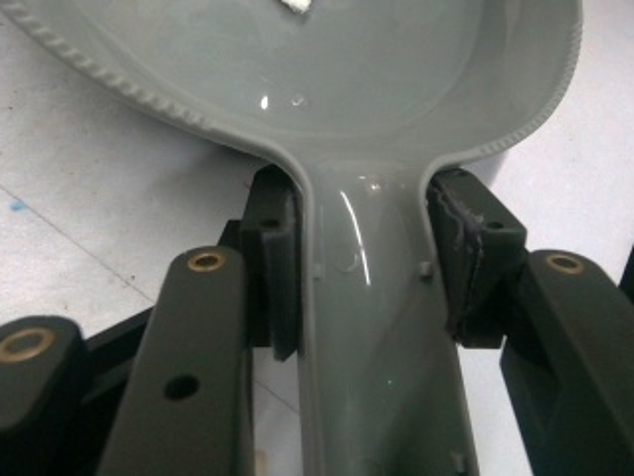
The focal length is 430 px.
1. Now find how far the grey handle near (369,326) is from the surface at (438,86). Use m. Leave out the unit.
0.087
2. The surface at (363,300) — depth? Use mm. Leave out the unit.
85
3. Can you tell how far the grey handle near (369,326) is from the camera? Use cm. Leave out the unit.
8.3
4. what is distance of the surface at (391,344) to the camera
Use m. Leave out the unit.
0.082
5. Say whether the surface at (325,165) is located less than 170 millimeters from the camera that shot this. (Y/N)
Y
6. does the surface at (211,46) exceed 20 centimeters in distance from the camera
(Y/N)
N
